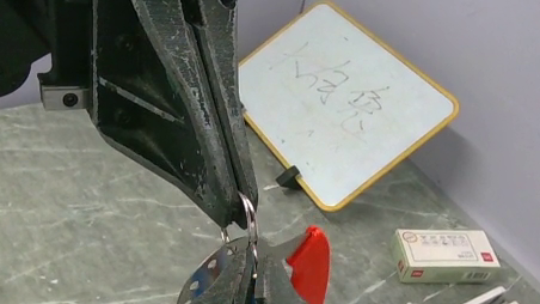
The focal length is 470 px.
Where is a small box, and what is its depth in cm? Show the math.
Location: (447, 256)
Edges: (396, 256), (496, 256)
Apparent size = 496 - 396 = 100 px
Actual size ≈ 11.6 cm
Depth = focal length * actual size / apparent size = 470 * 11.6 / 100 = 54.5 cm
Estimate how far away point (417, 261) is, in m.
0.524
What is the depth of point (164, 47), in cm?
15.5
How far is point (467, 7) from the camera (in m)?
0.573
